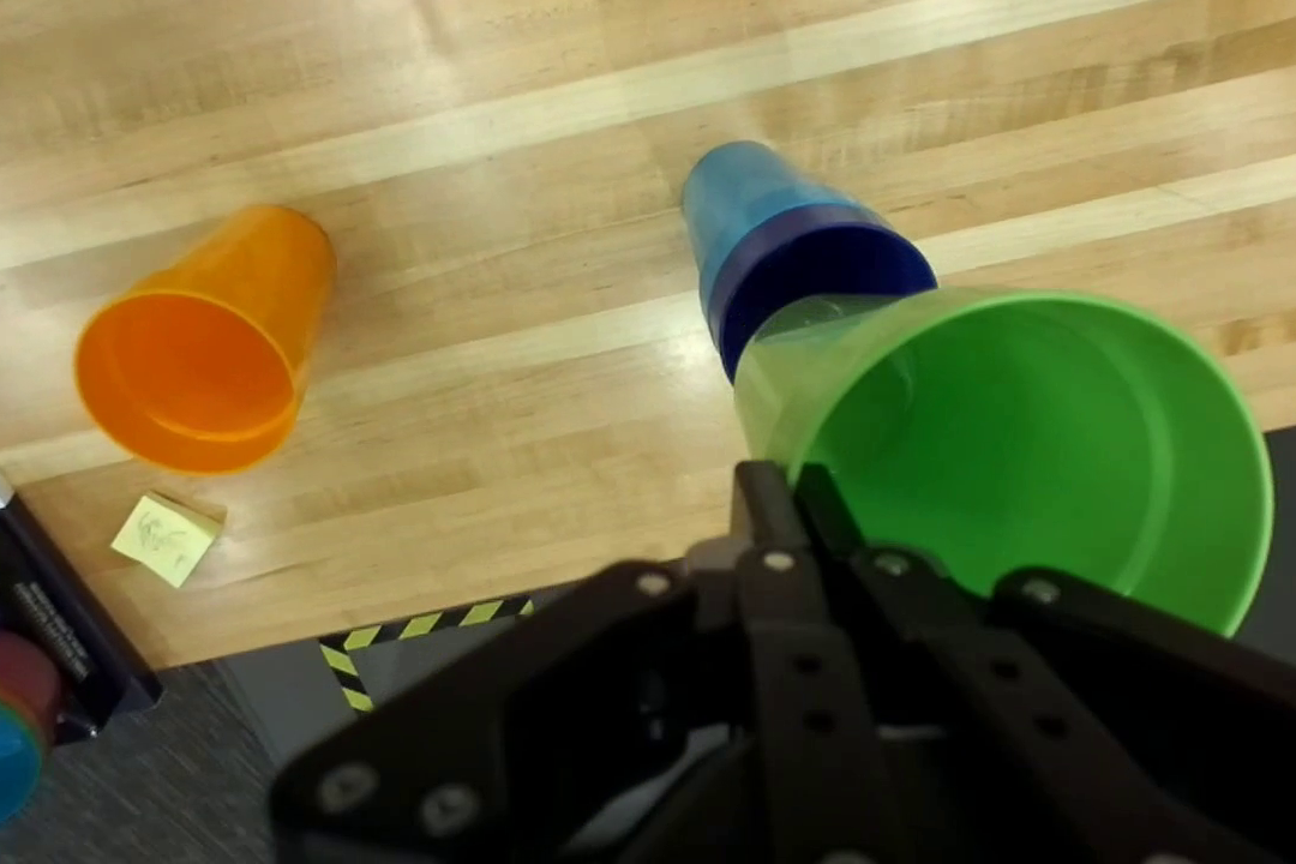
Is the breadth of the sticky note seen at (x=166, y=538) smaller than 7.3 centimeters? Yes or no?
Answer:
yes
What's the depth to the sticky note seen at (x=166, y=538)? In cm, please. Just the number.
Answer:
56.6
